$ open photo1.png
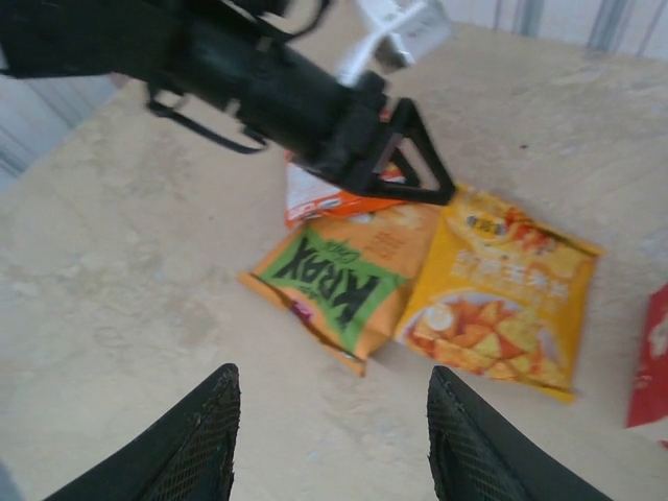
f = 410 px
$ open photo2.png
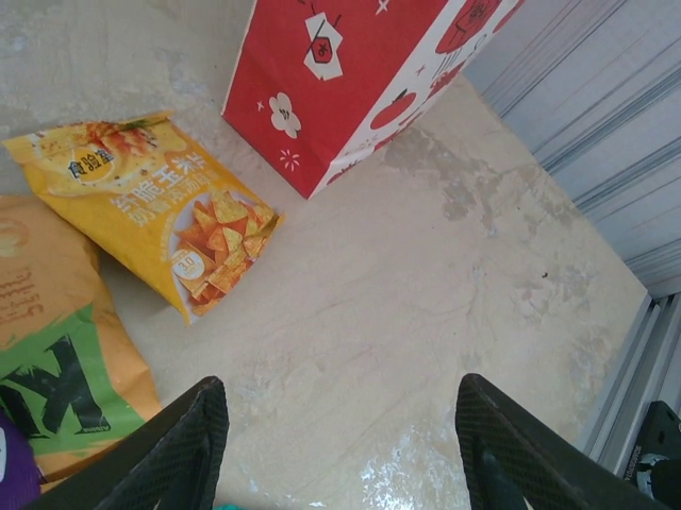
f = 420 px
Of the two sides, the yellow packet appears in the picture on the left.
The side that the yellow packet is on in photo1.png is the right.
